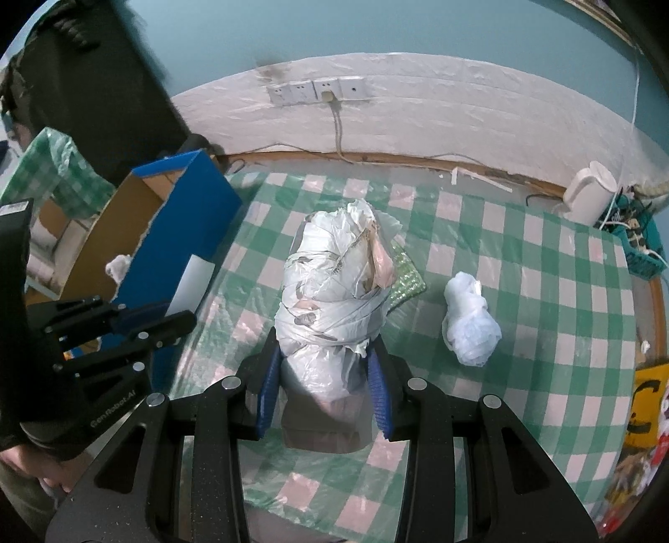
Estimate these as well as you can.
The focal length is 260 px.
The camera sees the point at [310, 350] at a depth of 9.4 cm.
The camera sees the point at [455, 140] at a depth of 66.8 cm.
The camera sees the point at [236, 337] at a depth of 26.6 cm.
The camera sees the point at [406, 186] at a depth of 29.6 cm.
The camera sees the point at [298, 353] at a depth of 9.5 cm.
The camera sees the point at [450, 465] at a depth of 4.2 cm.
